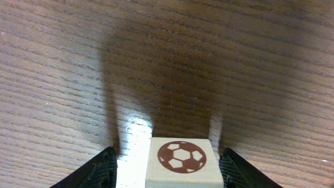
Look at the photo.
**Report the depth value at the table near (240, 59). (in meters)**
0.080m.

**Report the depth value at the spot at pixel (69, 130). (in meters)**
0.093m.

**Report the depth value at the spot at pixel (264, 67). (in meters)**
0.082m.

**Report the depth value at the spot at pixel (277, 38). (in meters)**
0.077m.

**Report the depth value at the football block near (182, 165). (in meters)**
0.073m.

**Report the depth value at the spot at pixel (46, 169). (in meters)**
0.101m.

